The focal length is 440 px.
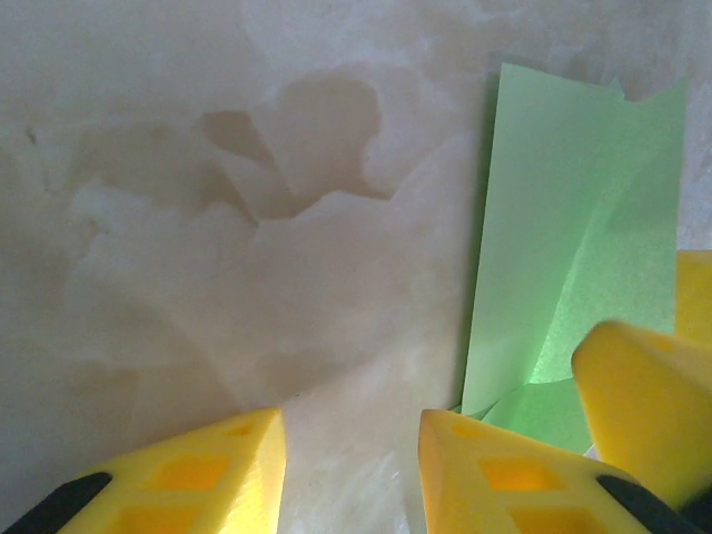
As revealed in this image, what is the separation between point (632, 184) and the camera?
0.182 metres

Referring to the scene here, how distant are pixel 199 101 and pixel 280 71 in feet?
0.054

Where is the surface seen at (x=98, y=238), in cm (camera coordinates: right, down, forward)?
(-3.8, -0.5, 6.7)

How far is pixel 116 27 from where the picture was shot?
2.44 inches

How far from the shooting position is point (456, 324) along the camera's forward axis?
0.429 feet

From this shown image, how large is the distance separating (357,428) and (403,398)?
1.7cm

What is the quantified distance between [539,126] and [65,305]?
133 mm

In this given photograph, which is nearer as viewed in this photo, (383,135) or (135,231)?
(135,231)

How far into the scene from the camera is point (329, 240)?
94 millimetres

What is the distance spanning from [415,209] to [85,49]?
74 mm

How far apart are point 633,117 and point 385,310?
145 millimetres

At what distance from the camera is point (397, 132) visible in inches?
3.92

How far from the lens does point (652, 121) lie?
185 millimetres

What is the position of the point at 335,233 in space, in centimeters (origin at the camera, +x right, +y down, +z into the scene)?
(-0.3, -0.8, 9.5)

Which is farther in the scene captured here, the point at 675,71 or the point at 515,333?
the point at 675,71

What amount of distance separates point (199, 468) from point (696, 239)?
0.325m

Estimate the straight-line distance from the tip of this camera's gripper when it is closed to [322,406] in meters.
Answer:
0.012

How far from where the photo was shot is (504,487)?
0.239 feet

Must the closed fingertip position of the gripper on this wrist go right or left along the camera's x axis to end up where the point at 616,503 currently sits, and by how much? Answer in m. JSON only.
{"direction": "right", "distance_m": 0.035}

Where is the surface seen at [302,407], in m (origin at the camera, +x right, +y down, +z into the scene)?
(-0.011, 0.031, 0.100)

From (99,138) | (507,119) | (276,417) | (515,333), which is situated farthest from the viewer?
(515,333)

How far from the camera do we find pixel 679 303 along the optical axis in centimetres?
15.0

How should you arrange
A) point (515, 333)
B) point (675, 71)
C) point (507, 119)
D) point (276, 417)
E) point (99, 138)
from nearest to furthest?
point (99, 138) < point (276, 417) < point (507, 119) < point (515, 333) < point (675, 71)

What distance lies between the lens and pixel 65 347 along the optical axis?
67mm

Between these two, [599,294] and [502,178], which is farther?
[599,294]

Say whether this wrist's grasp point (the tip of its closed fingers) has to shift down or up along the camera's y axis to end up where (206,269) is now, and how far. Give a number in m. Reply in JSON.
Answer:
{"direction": "up", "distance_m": 0.034}

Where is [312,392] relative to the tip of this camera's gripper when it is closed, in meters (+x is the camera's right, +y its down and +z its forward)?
(-0.009, -0.006, 0.007)
